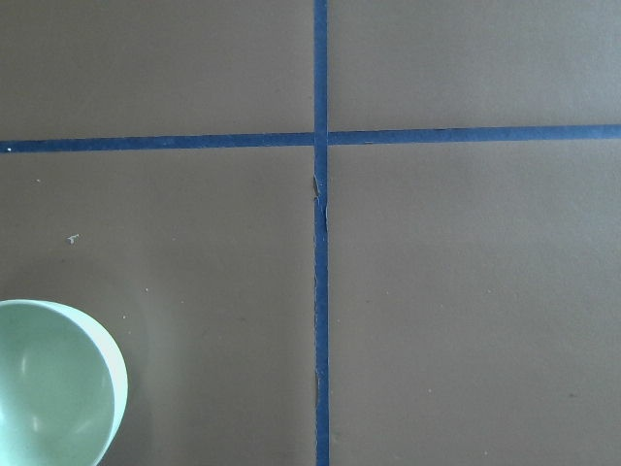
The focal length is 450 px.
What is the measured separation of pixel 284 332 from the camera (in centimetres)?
34.9

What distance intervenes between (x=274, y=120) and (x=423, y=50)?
0.407 feet

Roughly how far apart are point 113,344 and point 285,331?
5.06 inches

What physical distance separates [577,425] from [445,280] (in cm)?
14.7

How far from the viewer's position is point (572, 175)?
13.07 inches

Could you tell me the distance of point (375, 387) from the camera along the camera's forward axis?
34.5 cm

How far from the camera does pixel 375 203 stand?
0.342 metres

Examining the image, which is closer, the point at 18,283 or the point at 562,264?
the point at 562,264

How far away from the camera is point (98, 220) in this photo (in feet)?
1.174

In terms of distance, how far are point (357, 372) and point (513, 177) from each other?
189mm

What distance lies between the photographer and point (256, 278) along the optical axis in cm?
35.0

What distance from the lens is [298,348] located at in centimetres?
34.9

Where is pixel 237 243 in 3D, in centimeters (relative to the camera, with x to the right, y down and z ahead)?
(-5.8, 0.9, 35.0)

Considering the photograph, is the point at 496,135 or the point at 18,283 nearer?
the point at 496,135

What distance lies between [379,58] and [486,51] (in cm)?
7.9

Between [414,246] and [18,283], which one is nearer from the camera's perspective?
[414,246]

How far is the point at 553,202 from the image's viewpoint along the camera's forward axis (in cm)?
33.3

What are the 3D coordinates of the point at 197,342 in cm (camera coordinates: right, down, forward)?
(-9.0, 8.7, 35.5)

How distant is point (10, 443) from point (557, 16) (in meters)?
0.518

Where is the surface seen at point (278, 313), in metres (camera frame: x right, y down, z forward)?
(-0.026, 0.064, 0.349)

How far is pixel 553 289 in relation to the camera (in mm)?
335
